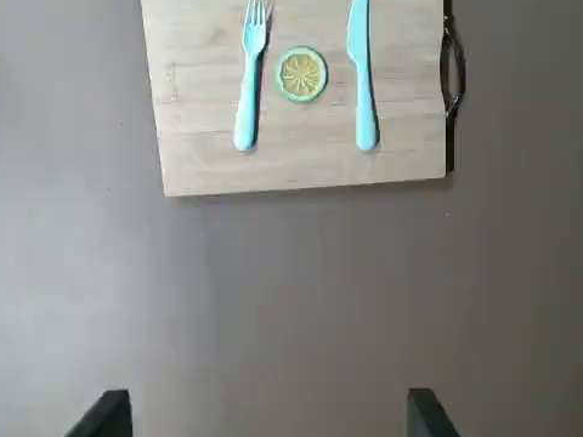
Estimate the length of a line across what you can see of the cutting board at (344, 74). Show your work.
Actual span ≈ 36.1 cm
Endpoints: (152, 92), (464, 63)
Span in the image = √((464 - 152)² + (92 - 63)²) = 313 px
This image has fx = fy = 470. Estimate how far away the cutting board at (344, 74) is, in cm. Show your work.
Distance from the camera = focal length × actual span / span in the image = 470 × 36.1 / 313 = 54.2 cm
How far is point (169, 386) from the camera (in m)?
0.629
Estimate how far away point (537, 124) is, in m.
0.540
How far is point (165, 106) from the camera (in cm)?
55.0
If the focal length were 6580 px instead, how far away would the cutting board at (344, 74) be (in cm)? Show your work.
Distance from the camera = focal length × actual span / span in the image = 6580 × 36.1 / 313 = 758.9 cm
